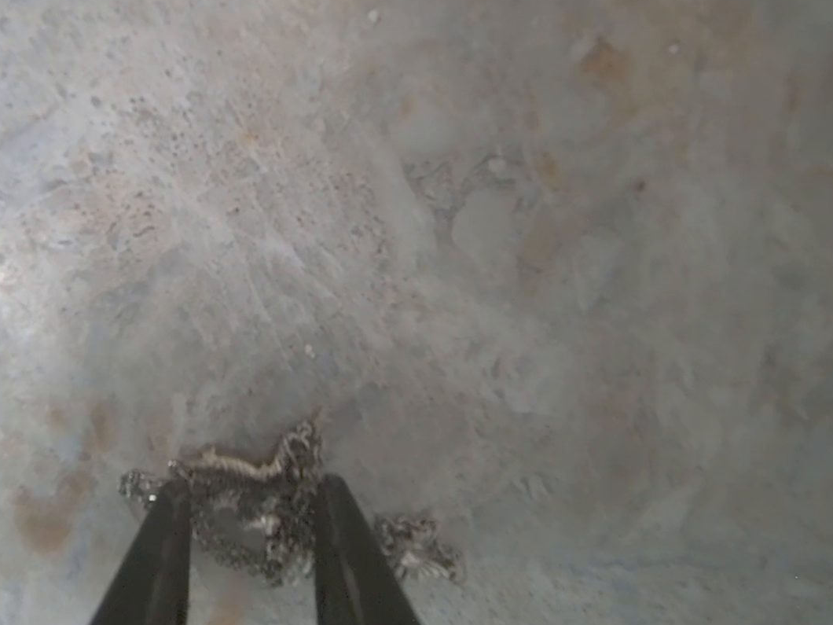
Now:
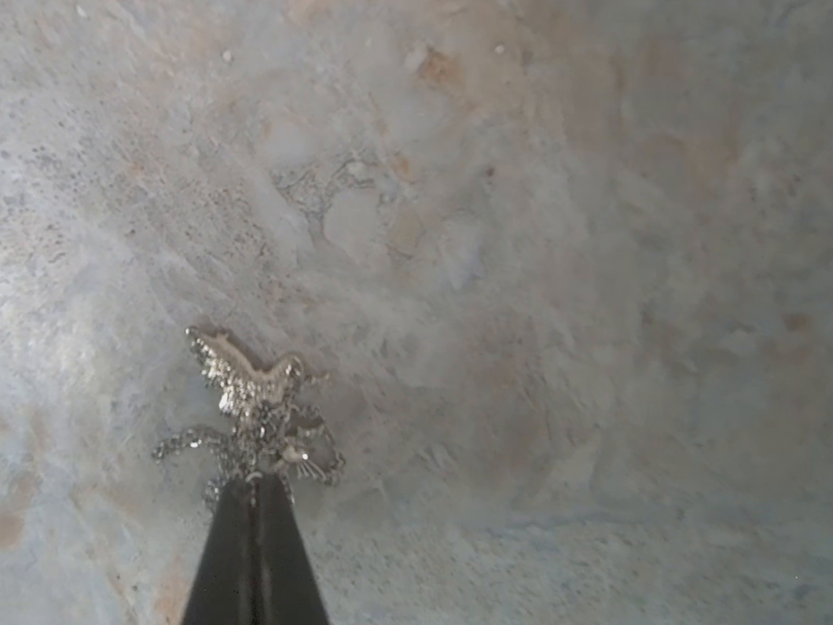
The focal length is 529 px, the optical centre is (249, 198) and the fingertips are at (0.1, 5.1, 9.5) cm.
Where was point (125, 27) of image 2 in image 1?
out of view
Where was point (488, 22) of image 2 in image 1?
[666, 16]
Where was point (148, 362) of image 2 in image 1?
[235, 361]
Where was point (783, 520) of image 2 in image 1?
out of view
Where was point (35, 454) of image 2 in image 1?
[93, 453]
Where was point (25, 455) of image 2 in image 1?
[81, 453]
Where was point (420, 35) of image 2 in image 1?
[591, 21]
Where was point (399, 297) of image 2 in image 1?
[521, 314]
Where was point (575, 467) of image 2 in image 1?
[670, 509]
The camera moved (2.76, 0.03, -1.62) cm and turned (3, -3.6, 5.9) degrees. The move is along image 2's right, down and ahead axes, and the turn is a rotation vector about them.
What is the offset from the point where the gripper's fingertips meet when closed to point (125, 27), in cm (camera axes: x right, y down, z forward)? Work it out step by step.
Same point in image 1: out of view, so can't triangulate
Depth by eye: about 10.3 cm
Right of the camera: about -2.4 cm
Down from the camera: about -3.1 cm
From the fingertips = (right, down, depth) - fingertips = (-2.4, -3.1, 10.3) - (0.1, 5.1, 9.5) = (-2.5, -8.2, 0.8) cm
If I closed now, would that point be between the fingertips? no
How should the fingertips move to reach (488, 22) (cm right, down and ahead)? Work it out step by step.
Same point in image 1: (666, 16)
Lens distortion: small
Without the rotation = (666, 16) rotated by (-3, 3.6, -5.9) degrees = (693, -7)
Parallax in x = 693 - 488 = 205 px
Pixels from centre = 693 - 249 = 444 px
Depth = (focal length * move right - pixels from centre * move ahead) / parallax = (529 * 2.76 - 444 * (-1.62)) / 205 = (1460.04 - (-719.28)) / 205 = 2179.32 / 205 = 10.6 cm
Right of the camera: about 4.8 cm
Down from the camera: about -3.3 cm
From the fingertips = (right, down, depth) - fingertips = (4.8, -3.3, 10.6) - (0.1, 5.1, 9.5) = (4.7, -8.4, 1.1) cm
If I closed now, would that point be between the fingertips? no
